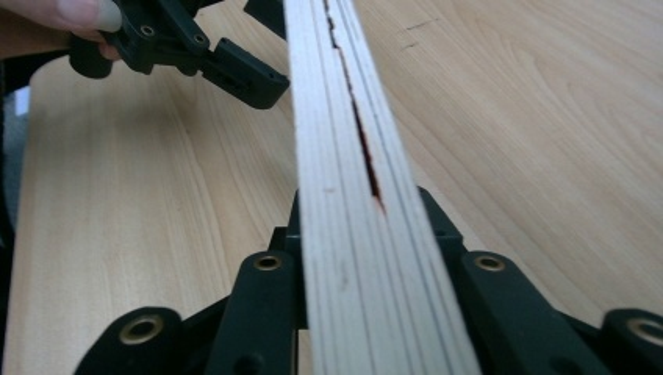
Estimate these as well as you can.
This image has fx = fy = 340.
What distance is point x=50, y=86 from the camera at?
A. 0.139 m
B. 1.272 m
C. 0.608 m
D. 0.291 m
D. 0.291 m
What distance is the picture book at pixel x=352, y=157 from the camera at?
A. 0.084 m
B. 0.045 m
A. 0.084 m
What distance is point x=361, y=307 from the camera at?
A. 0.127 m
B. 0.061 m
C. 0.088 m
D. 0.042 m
B. 0.061 m
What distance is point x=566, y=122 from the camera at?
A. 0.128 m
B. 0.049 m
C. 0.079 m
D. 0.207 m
D. 0.207 m
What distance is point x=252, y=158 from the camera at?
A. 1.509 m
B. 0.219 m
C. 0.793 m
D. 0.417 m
B. 0.219 m
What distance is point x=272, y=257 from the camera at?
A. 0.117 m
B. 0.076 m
B. 0.076 m
